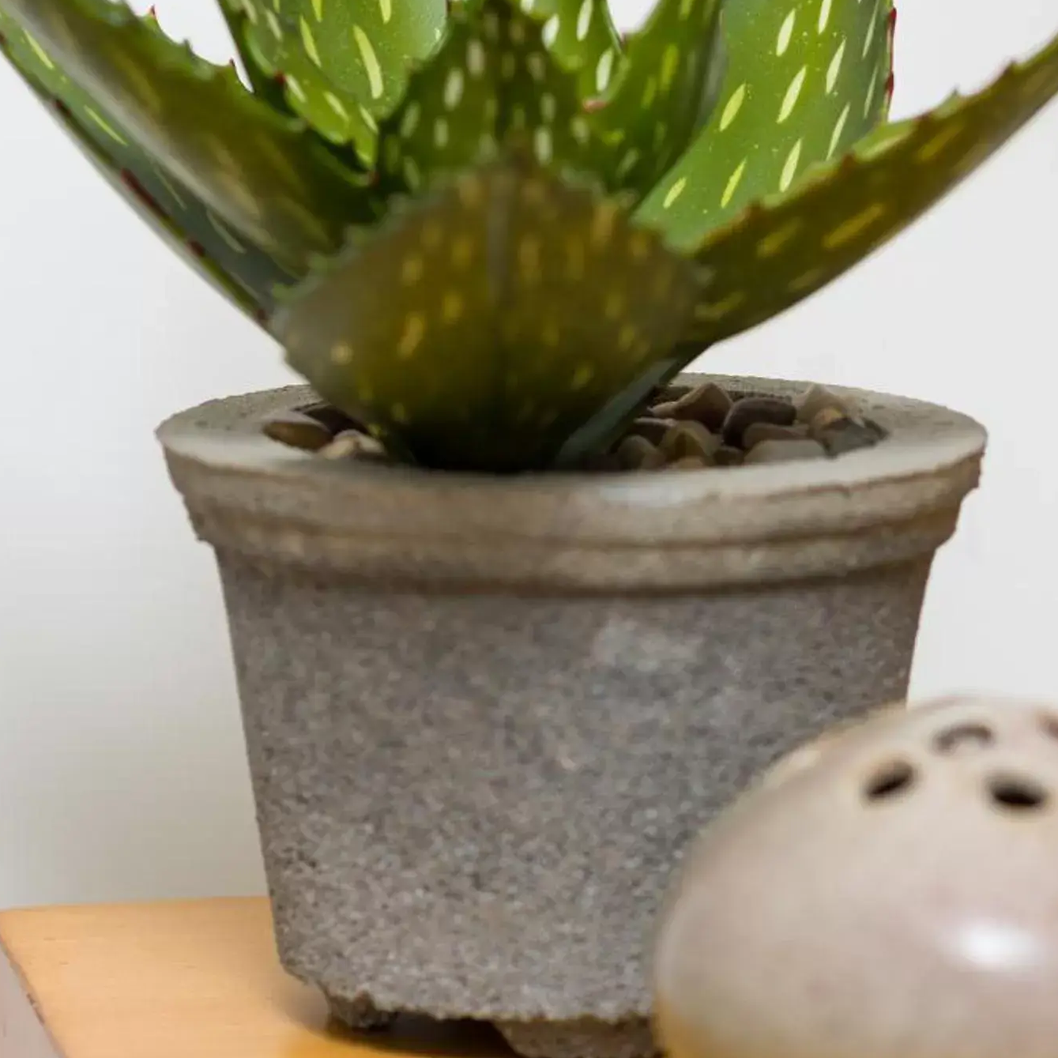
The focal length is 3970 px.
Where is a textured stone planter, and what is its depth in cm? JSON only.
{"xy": [536, 690], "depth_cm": 64.7}
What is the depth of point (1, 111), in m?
0.871
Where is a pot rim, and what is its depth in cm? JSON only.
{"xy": [568, 504], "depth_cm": 63.4}
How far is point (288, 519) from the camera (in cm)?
64.6
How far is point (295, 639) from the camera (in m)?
0.660
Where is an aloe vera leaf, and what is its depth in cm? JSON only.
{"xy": [129, 79], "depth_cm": 61.2}
